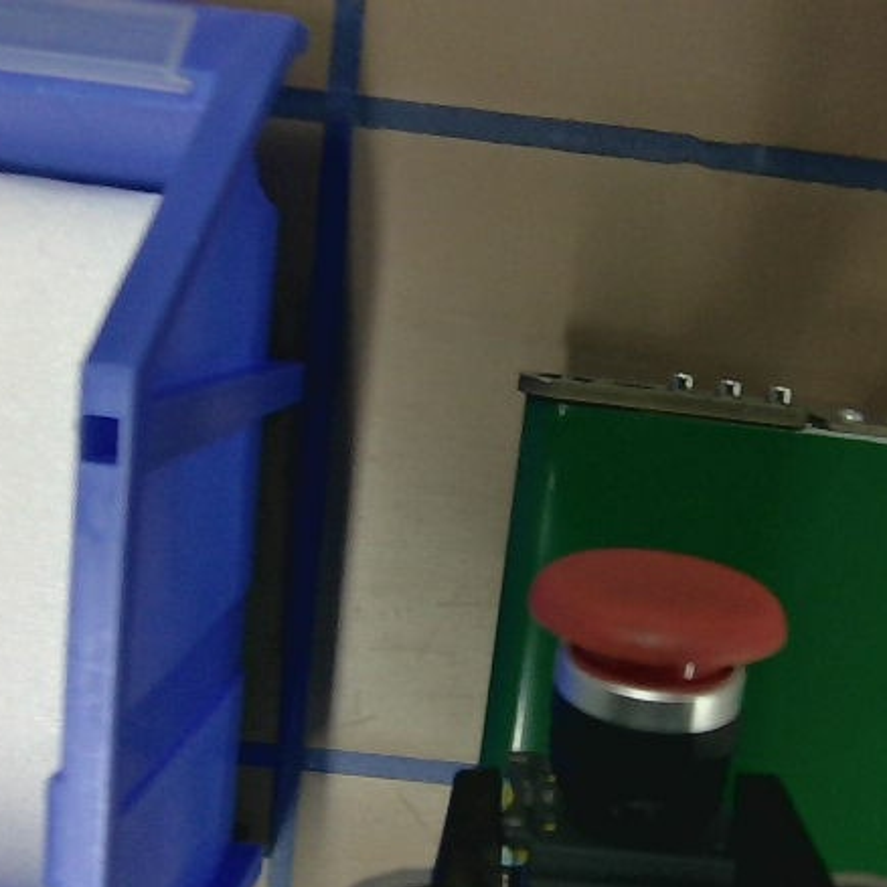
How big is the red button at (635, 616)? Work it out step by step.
Physical size ≈ 3.6 cm
Edges: (535, 616), (784, 616)
Size in the image = 784 − 535 = 249 px
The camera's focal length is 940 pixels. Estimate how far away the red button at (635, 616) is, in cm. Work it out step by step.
Distance from the camera = focal length × physical size ÷ size in the image = 940 × 3.6 ÷ 249 = 13.6 cm
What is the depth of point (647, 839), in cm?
13.7
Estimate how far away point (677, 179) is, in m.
0.319
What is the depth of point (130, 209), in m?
0.292
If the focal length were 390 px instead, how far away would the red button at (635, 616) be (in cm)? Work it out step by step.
Distance from the camera = focal length × physical size ÷ size in the image = 390 × 3.6 ÷ 249 = 5.6 cm
